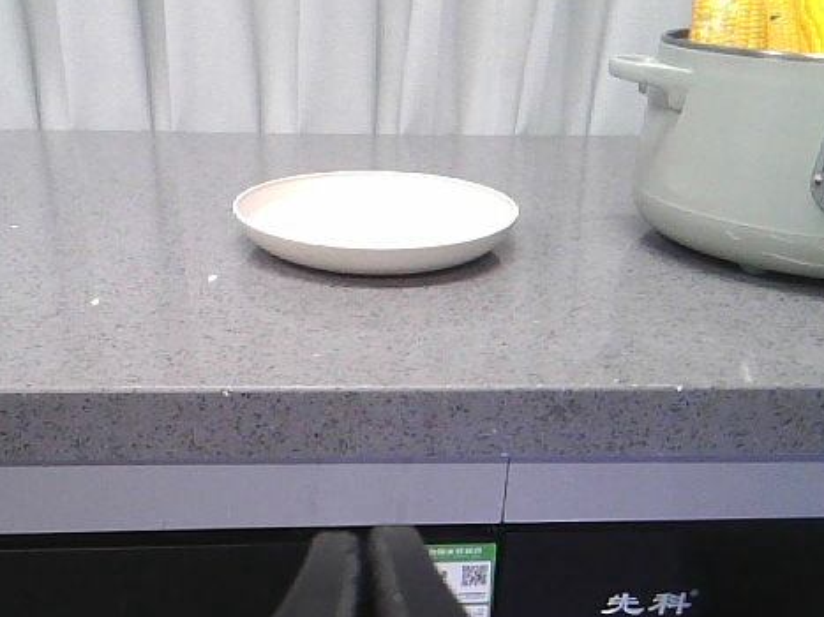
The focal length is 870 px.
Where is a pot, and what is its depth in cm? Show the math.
Location: (794, 163)
Edge pixels: (768, 268), (788, 53)
Size in pixels = √((788 − 768)² + (268 − 53)²) = 216 px
Physical size ≈ 12.3 cm
Distance = focal length × physical size ÷ size in pixels = 870 × 12.3 ÷ 216 = 49.5 cm
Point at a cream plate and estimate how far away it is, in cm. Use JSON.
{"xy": [343, 221], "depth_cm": 64.1}
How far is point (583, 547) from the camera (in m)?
0.47
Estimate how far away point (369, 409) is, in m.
0.42
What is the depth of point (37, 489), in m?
0.44
